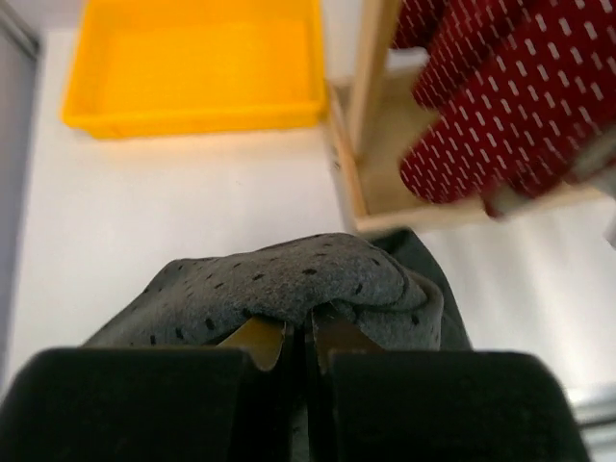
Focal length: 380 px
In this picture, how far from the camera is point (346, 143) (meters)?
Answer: Approximately 0.506m.
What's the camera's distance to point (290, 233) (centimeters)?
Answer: It's roughly 51.4cm from the lens.
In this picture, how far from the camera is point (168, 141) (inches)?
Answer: I'd say 22.7in.
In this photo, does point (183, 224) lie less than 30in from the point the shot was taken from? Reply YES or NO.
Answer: YES.
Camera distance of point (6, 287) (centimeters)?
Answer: Roughly 52.5cm.
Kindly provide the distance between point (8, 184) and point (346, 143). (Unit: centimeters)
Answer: About 52.2cm.
